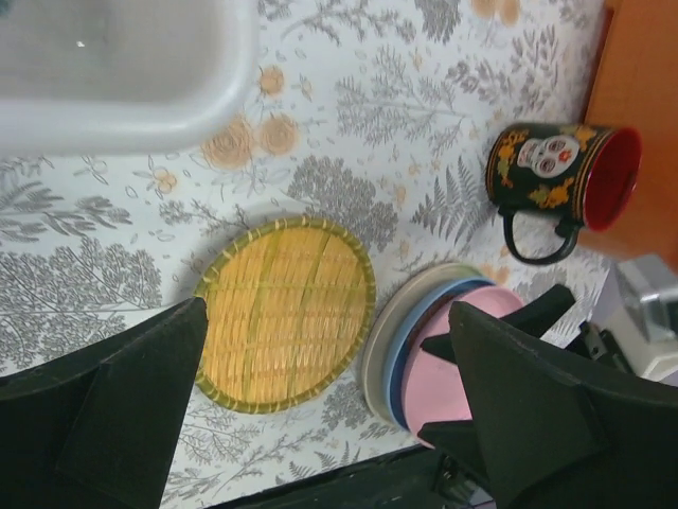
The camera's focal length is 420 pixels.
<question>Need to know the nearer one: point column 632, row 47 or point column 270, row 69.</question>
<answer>point column 270, row 69</answer>
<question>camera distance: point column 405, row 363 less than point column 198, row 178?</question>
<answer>nope</answer>
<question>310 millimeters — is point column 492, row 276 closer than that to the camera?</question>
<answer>nope</answer>
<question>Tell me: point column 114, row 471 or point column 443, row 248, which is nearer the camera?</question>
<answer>point column 114, row 471</answer>
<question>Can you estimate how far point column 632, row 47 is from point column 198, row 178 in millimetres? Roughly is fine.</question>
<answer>499 millimeters</answer>
